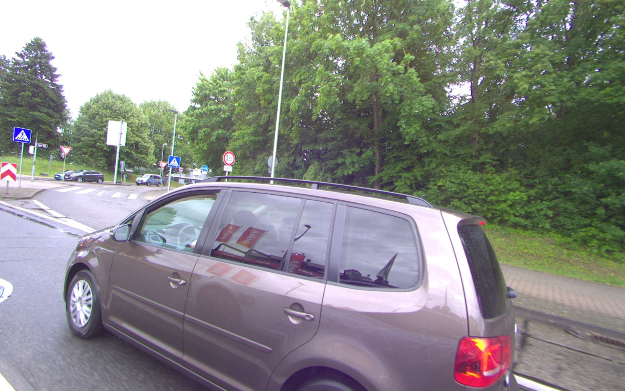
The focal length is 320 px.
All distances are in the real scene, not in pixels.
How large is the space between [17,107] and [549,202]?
70.1 m

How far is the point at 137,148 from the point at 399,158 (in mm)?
55233

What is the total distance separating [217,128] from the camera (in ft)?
125

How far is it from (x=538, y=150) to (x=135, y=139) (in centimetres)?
5856

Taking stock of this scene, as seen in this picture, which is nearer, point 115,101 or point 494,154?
point 494,154

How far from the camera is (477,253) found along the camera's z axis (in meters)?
1.53

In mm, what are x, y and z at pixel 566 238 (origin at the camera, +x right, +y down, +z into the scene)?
(9923, 1307, 12603)

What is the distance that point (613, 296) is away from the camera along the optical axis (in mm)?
8069

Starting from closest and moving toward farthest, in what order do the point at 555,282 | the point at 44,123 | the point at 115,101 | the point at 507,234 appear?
1. the point at 555,282
2. the point at 507,234
3. the point at 44,123
4. the point at 115,101

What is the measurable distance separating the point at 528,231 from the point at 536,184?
6.63 ft

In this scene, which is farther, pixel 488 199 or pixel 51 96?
pixel 51 96

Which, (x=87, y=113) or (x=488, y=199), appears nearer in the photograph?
(x=488, y=199)

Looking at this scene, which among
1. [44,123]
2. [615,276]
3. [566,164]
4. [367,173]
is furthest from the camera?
[44,123]

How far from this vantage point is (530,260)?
518 inches

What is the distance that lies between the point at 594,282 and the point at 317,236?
1115 cm

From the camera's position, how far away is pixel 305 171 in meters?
22.7

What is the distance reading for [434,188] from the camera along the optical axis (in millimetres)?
15132

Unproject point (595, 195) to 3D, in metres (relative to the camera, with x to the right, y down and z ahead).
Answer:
(10.23, -0.29, 11.65)

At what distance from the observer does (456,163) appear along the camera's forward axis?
51.2 feet

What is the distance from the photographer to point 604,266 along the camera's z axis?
11.3 meters

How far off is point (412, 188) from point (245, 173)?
53.0 ft

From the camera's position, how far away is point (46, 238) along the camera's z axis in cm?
695

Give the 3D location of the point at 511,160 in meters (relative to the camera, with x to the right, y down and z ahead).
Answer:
(8.82, -1.88, 14.31)
